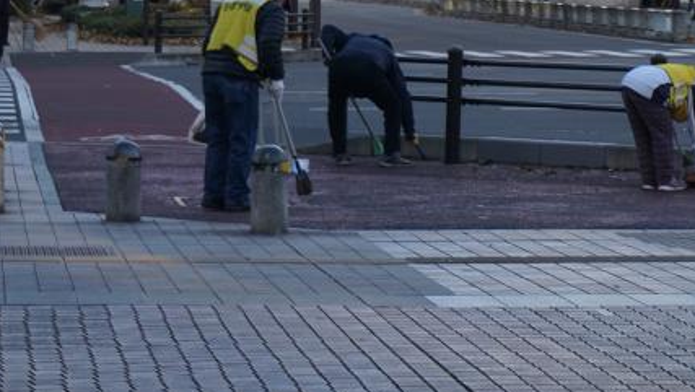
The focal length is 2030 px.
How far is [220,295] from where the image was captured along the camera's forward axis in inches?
435

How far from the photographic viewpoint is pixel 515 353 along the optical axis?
9.40m

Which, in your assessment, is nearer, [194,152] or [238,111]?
[238,111]

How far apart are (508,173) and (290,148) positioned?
3130mm

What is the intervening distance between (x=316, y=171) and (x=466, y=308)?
27.5 ft

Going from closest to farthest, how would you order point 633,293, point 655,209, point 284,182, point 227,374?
point 227,374
point 633,293
point 284,182
point 655,209

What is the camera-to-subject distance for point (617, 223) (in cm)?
1522

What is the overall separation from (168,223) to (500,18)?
56.7m

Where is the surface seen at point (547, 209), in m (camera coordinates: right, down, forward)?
(1.61, 0.10, 16.28)

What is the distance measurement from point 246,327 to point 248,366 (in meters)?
1.02

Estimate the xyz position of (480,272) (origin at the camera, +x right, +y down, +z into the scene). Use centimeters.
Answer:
(80, 46, 1224)

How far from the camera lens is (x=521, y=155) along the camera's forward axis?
20350 millimetres

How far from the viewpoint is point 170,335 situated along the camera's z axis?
9.70 metres

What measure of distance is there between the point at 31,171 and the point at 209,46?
3.51 meters

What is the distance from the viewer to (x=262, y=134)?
22.3 metres

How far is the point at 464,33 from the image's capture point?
59378 millimetres

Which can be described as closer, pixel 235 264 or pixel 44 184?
pixel 235 264

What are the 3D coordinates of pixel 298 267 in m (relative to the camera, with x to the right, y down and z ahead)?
(-0.30, 0.43, 12.32)

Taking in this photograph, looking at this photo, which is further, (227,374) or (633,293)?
(633,293)

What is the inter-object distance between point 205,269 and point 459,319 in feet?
7.38

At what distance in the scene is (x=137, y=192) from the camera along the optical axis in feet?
47.6

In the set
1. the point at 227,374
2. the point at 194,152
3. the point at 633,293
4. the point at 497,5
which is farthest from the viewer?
the point at 497,5

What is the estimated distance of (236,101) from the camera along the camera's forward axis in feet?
50.8
